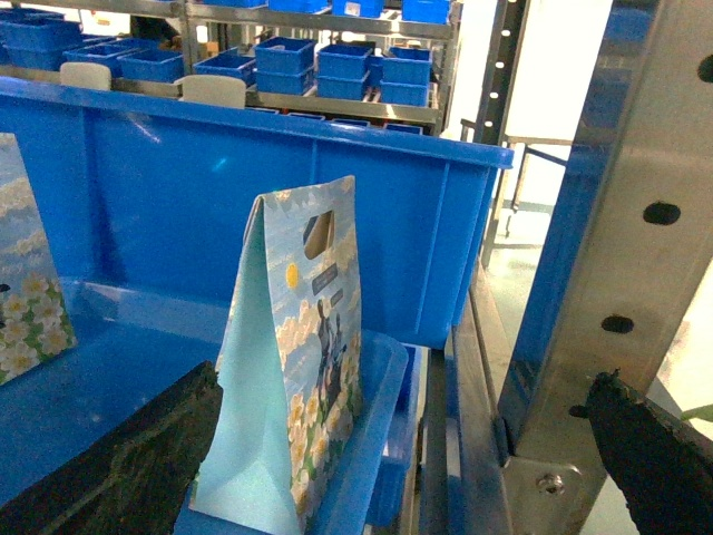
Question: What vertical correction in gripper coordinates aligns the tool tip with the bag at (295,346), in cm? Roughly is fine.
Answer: 5 cm down.

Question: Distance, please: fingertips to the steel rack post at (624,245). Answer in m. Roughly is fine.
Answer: 0.12 m.

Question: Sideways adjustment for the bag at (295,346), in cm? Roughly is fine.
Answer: 4 cm to the left.

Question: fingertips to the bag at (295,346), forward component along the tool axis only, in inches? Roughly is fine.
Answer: 3 in.

